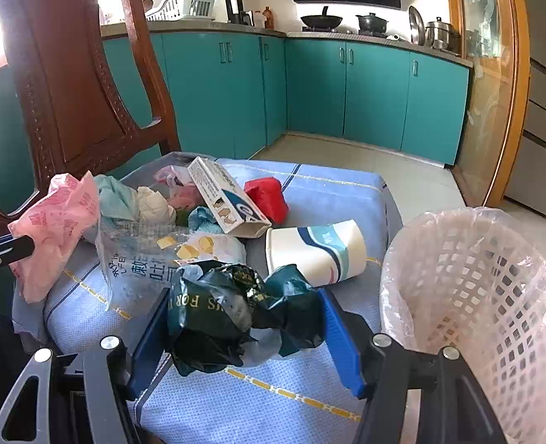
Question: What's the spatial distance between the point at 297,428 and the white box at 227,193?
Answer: 22.7 centimeters

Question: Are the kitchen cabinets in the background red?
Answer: No, the kitchen cabinets are teal green.

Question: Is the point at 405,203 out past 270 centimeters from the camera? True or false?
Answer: false

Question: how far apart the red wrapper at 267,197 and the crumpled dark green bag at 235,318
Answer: 20.9 centimeters

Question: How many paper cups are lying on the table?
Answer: There is one paper cup lying on the table.

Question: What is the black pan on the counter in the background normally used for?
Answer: Frying or cooking food.

